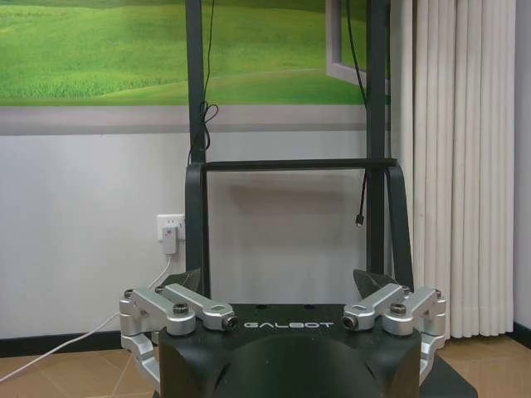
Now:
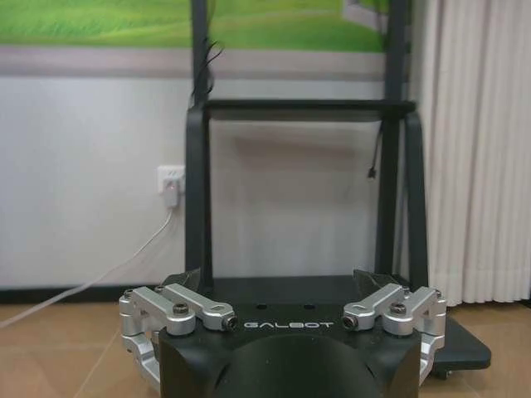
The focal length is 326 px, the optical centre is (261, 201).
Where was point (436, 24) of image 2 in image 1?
[410, 83]
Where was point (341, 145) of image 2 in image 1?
[330, 190]
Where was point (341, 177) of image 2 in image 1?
[331, 219]
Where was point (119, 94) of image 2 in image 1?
[119, 148]
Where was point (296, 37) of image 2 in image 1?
[285, 93]
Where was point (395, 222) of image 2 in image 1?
[383, 263]
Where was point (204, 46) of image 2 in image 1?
[202, 107]
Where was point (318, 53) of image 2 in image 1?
[305, 106]
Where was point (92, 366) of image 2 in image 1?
out of view
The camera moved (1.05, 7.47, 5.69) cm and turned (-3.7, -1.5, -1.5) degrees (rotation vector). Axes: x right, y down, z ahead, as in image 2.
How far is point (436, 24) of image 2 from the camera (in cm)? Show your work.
Match in image 1: (410, 83)
Lens distortion: small
Without the rotation = (410, 83) rotated by (3.7, 1.5, 1.5) degrees = (428, 61)
Shift in y = 61 - 24 = 37 px
Pixels from centre = 61 - 201 = -140 px
Depth = (focal length * move down - pixels from centre * move ahead) / shift = (326 * 7.47 - (-140) * 5.69) / 37 = (2435.22 - (-796.6)) / 37 = 3231.82 / 37 = 87.3 cm
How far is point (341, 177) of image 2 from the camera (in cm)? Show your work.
Match in image 1: (331, 219)
Lens distortion: small
Without the rotation = (331, 219) rotated by (3.7, 1.5, 1.5) degrees = (340, 200)
Shift in y = 200 - 177 = 23 px
Pixels from centre = 200 - 201 = -1 px
Depth = (focal length * move down - pixels from centre * move ahead) / shift = (326 * 7.47 - (-1) * 5.69) / 23 = (2435.22 - (-5.69)) / 23 = 2440.91 / 23 = 106.1 cm
